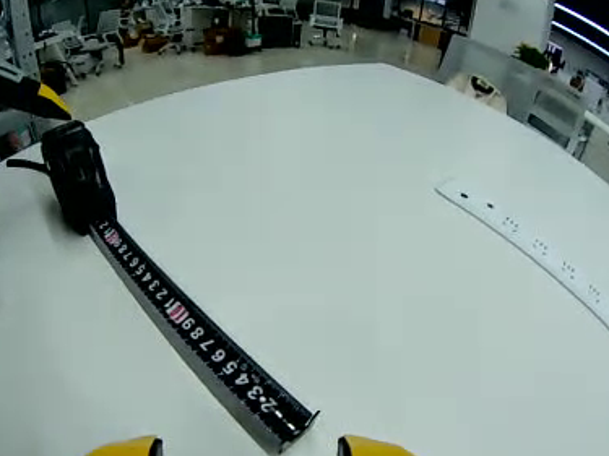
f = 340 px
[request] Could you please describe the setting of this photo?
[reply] It appears to be an office, with desks and chairs in the background.
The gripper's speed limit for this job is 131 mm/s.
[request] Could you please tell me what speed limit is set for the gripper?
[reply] 131 mm/s
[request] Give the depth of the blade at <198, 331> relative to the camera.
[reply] ~17.6cm
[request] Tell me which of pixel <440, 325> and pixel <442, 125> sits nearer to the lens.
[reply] pixel <440, 325>
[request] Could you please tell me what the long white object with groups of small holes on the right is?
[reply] It looks like a white power strip with several sockets.
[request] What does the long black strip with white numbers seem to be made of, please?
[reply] It seems to be made of thin metal with a dark printed coating.
